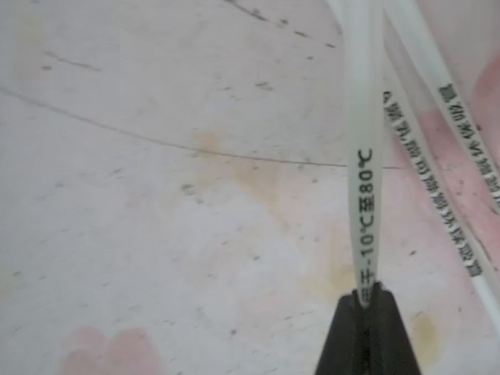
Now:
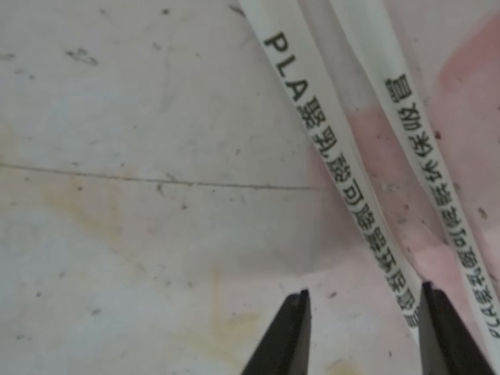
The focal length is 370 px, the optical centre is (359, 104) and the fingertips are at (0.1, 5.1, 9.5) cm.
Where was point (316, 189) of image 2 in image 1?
[398, 168]
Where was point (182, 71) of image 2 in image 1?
[317, 92]
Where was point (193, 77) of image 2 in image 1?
[323, 95]
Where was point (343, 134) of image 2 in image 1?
[414, 127]
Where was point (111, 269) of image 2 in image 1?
[268, 226]
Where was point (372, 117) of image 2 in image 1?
[433, 116]
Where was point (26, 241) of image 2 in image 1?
[222, 204]
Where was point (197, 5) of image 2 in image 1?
[327, 53]
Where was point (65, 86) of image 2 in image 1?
[254, 103]
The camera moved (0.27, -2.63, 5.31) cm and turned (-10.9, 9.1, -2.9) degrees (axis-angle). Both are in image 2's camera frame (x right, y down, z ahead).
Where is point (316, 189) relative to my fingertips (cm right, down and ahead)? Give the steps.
In image 1: (398, 168)
Lens distortion: small
Without the rotation = (398, 168) rotated by (10.9, -9.1, 2.9) degrees = (337, 97)
Parallax in y = 97 - 189 = -92 px
Pixels from centre = 97 - 104 = -7 px
Depth = (focal length · move down - pixels from centre · move ahead) / parallax = (370 · (-2.63) - (-7) · 5.31) / (-92) = (-973.1 - (-37.17)) / (-92) = -935.93 / (-92) = 10.2 cm
Right of the camera = (x - centre x) · depth / focal length = (316 - 359) · 10.2 / 370 = -1.2 cm
Down from the camera = (y - centre y) · depth / focal length = (189 - 104) · 10.2 / 370 = 2.3 cm
From the fingertips = (right, down, depth) - fingertips = (-1.2, 2.3, 10.2) - (0.1, 5.1, 9.5) = (-1.3, -2.8, 0.7) cm
Between the fingers? no
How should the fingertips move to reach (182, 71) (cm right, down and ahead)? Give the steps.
In image 1: (317, 92)
Lens distortion: small
Without the rotation = (317, 92) rotated by (10.9, -9.1, 2.9) degrees = (256, 15)
Parallax in x = 256 - 182 = 74 px
Pixels from centre = 256 - 359 = -103 px
Depth = (focal length · move right - pixels from centre · move ahead) / parallax = (370 · 0.27 - (-103) · 5.31) / 74 = (99.9 - (-546.93)) / 74 = 646.83 / 74 = 8.7 cm
Right of the camera = (x - centre x) · depth / focal length = (182 - 359) · 8.7 / 370 = -4.2 cm
Down from the camera = (y - centre y) · depth / focal length = (71 - 104) · 8.7 / 370 = -0.8 cm
From the fingertips = (right, down, depth) - fingertips = (-4.2, -0.8, 8.7) - (0.1, 5.1, 9.5) = (-4.3, -5.9, -0.8) cm
Between the fingers? no
